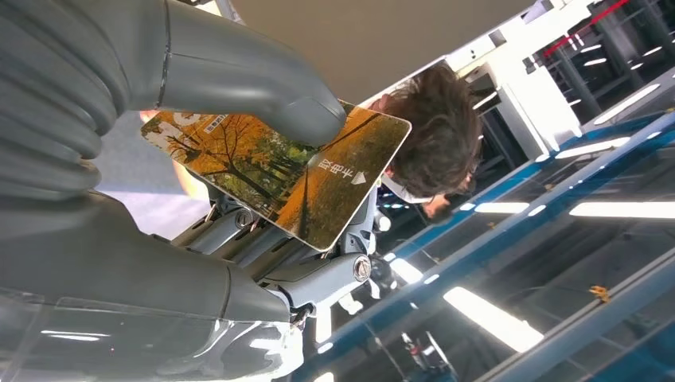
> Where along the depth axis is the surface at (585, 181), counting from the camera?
Approximately 409 centimeters.
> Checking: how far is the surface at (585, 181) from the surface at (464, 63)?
Approximately 241 centimeters.
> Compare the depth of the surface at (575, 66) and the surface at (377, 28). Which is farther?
The surface at (575, 66).
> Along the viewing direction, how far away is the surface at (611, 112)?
Approximately 491 centimeters.
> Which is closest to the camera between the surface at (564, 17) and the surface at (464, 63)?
The surface at (464, 63).
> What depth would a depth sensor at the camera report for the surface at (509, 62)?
Approximately 317 centimeters.
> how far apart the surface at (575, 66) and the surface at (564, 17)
Approximately 84 centimeters.
